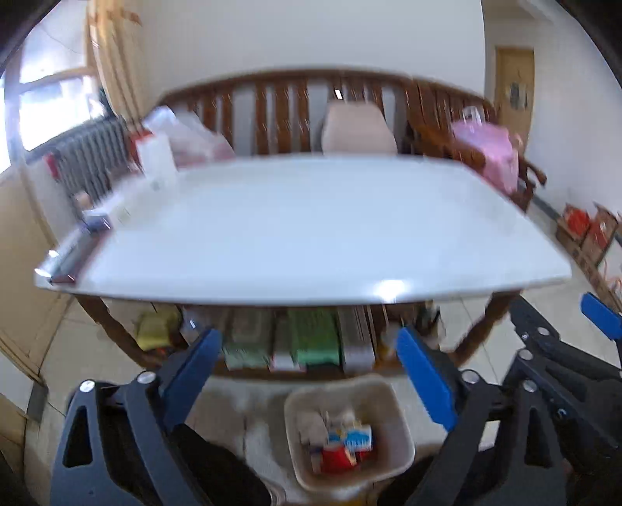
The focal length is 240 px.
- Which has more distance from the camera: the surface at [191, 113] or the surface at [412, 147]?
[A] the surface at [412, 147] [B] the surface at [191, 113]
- A
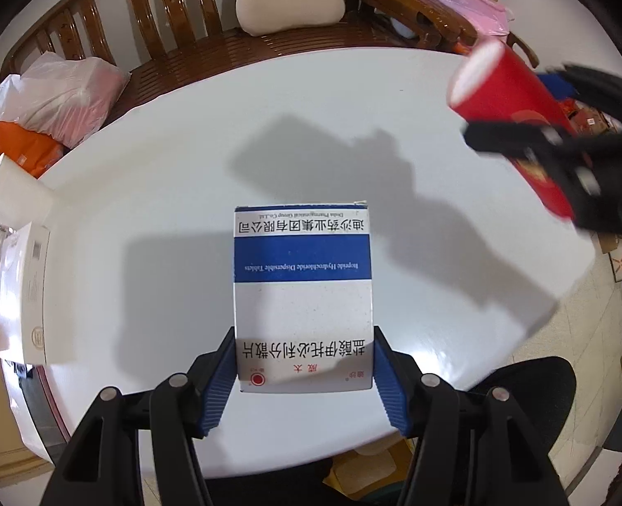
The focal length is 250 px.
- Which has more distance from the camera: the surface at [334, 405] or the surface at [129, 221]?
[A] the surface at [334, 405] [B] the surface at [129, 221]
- B
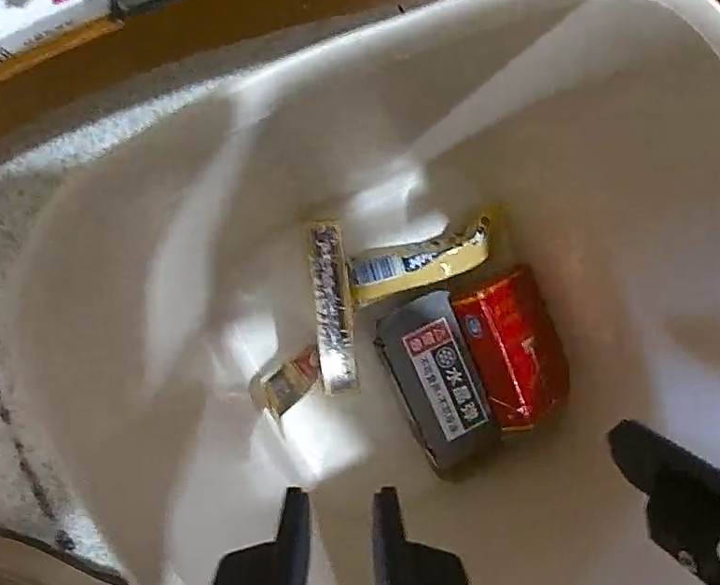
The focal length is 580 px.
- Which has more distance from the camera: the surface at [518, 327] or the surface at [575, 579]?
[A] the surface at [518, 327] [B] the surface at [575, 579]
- A
